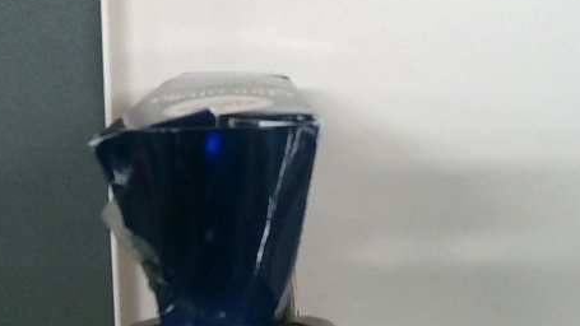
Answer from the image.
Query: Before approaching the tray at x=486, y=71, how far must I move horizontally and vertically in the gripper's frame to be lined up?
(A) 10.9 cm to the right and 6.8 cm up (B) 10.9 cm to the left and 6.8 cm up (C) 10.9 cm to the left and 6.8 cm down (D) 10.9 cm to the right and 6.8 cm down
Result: A
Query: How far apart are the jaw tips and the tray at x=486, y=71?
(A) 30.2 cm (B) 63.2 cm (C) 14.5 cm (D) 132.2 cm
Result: C
